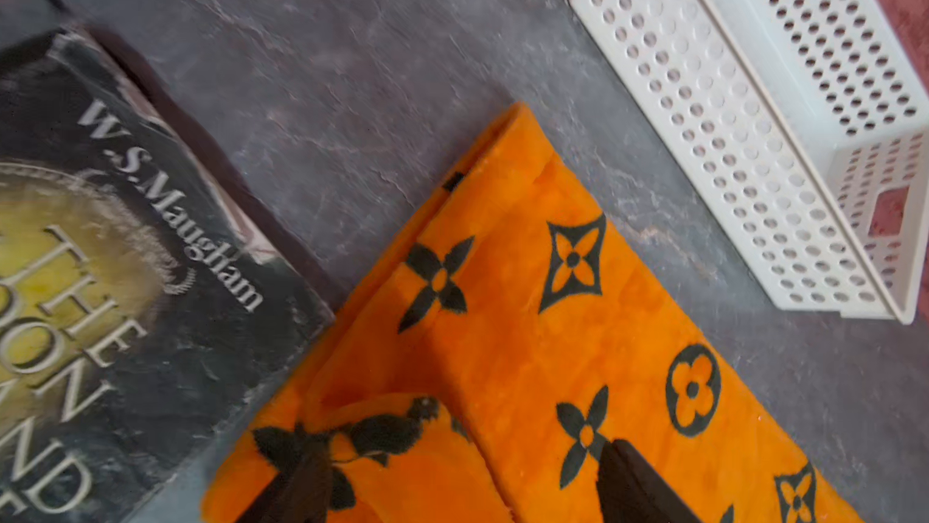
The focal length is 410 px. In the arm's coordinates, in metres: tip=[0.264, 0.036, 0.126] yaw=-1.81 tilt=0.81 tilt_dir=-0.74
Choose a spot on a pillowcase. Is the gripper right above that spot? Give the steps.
Pillowcase: at (548, 347)
Spot straight below the gripper: (402, 422)
Error right in the picture ≈ 0.108 m
Error up in the picture ≈ 0.017 m
Picture right, in the arm's axes = (cos(yaw), sin(yaw)) = (cos(-1.81), sin(-1.81)) = (-0.237, -0.972)
Picture up, in the arm's axes = (-sin(yaw), cos(yaw)) = (0.972, -0.237)
Move = error right · picture right + error up · picture up = 0.108 · (-0.237, -0.972) + 0.017 · (0.972, -0.237) = (-0.009, -0.109) m
Target = tip + move = (0.264, 0.036) + (-0.009, -0.109) = (0.255, -0.073) m
Distance to move = √((-0.009)² + (-0.109)²) = 0.109 m
Lined up (within 0.02 m)? 0.109 ≥ 0.02, so no
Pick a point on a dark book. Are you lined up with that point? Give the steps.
Dark book: at (41, 310)
Spot straight below the gripper: (402, 422)
Error right in the picture ≈ -0.112 m
Error up in the picture ≈ 0.034 m
Picture right, in the arm's axes = (cos(yaw), sin(yaw)) = (cos(-1.81), sin(-1.81)) = (-0.237, -0.972)
Picture up, in the arm's axes = (-sin(yaw), cos(yaw)) = (0.972, -0.237)
Move = error right · picture right + error up · picture up = -0.112 · (-0.237, -0.972) + 0.034 · (0.972, -0.237) = (0.060, 0.101) m
Target = tip + move = (0.264, 0.036) + (0.060, 0.101) = (0.324, 0.137) m
Distance to move = √(0.060² + 0.101²) = 0.117 m
Lined up (within 0.02 m)? 0.117 ≥ 0.02, so no
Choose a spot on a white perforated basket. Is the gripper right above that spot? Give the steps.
White perforated basket: at (706, 120)
Spot straight below the gripper: (402, 422)
Error right in the picture ≈ 0.232 m
Error up in the picture ≈ 0.164 m
Picture right, in the arm's axes = (cos(yaw), sin(yaw)) = (cos(-1.81), sin(-1.81)) = (-0.237, -0.972)
Picture up, in the arm's axes = (-sin(yaw), cos(yaw)) = (0.972, -0.237)
Move = error right · picture right + error up · picture up = 0.232 · (-0.237, -0.972) + 0.164 · (0.972, -0.237) = (0.104, -0.264) m
Target = tip + move = (0.264, 0.036) + (0.104, -0.264) = (0.368, -0.228) m
Distance to move = √(0.104² + (-0.264)²) = 0.284 m
Lined up (within 0.02 m)? 0.284 ≥ 0.02, so no
